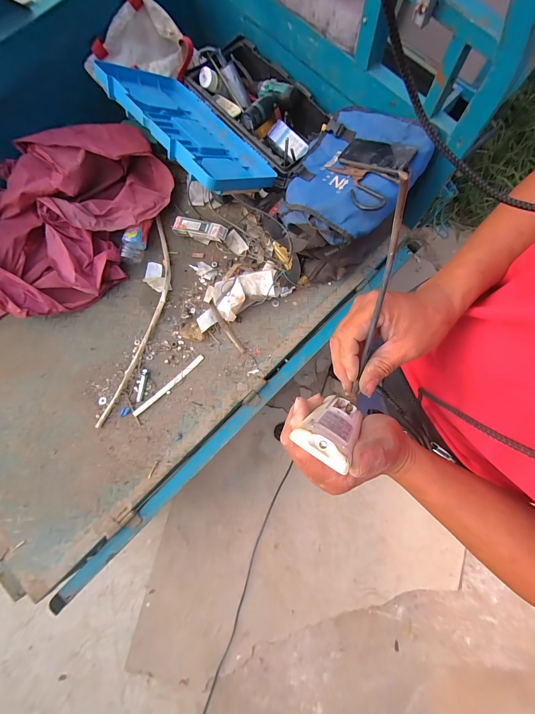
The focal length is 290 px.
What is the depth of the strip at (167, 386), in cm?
81.1
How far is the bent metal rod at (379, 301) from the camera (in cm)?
25.7
